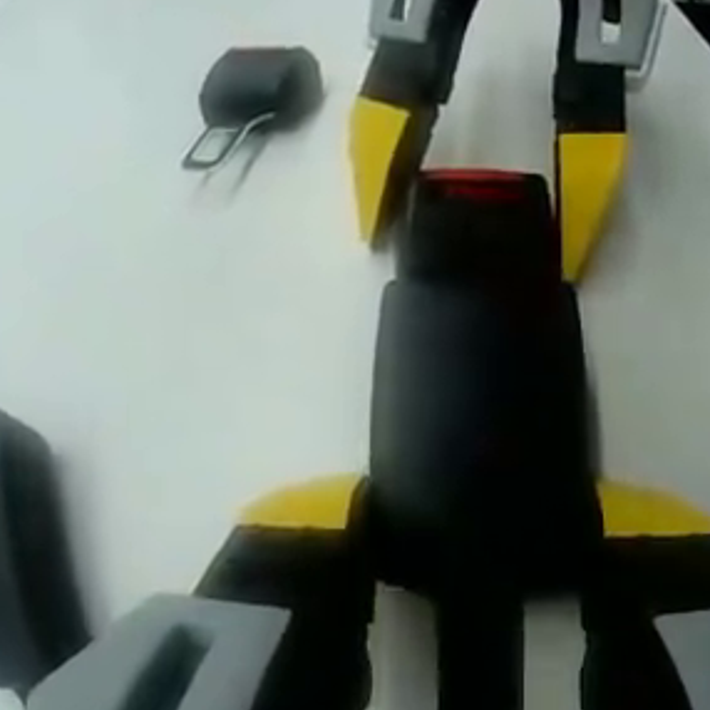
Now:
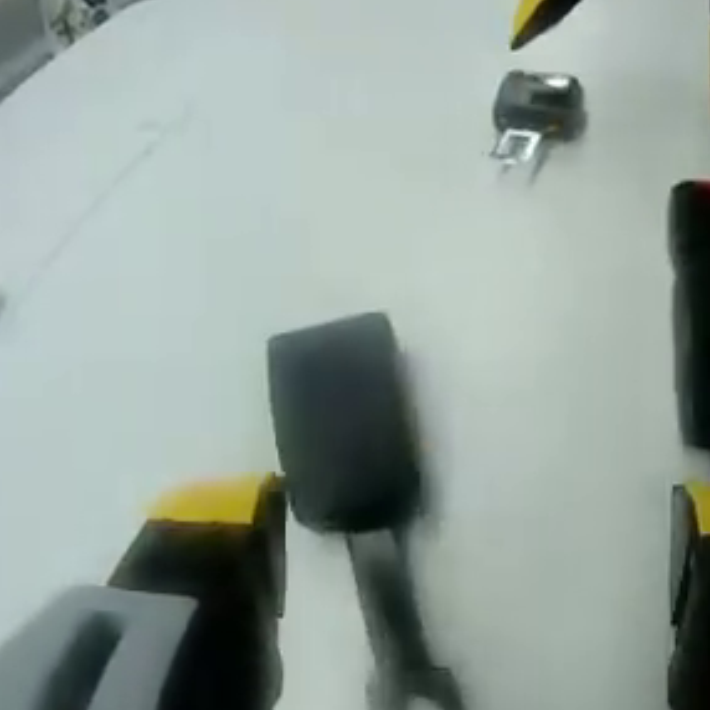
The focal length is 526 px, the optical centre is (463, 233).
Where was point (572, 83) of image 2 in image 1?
[301, 54]
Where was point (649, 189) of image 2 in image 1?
hidden
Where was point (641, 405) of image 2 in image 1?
hidden
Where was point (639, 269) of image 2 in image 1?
[355, 305]
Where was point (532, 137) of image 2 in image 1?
[241, 132]
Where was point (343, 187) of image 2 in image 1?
[35, 223]
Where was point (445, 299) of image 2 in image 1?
[108, 368]
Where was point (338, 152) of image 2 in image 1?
[43, 179]
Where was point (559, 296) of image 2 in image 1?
[241, 356]
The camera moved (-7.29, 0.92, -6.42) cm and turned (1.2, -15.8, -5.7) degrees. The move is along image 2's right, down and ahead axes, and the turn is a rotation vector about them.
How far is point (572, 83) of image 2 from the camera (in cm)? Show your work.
Same point in image 1: (301, 54)
Lens distortion: too large to triangulate
Depth by eye: about 31.4 cm
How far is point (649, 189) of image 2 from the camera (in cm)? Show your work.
Same point in image 1: hidden, so can't triangulate
Depth by eye: about 27.7 cm
